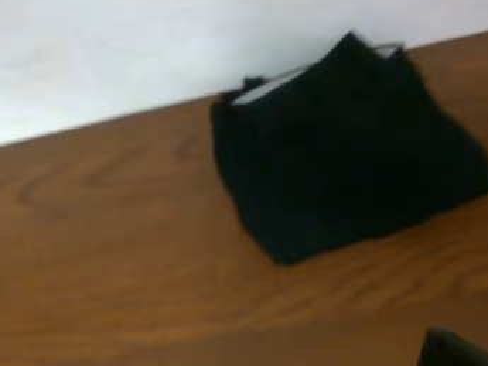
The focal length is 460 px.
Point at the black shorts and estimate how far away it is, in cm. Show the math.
Location: (348, 146)
Opposite edges: (230, 196), (437, 104)
Size in pixels = √((437 - 230)² + (196 - 104)²) = 227 px
Physical size ≈ 26.7 cm
Distance from the camera = focal length × physical size / size in pixels = 460 × 26.7 / 227 = 54.1 cm
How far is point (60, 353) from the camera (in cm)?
54.1
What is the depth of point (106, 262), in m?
0.588
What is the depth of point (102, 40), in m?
0.581
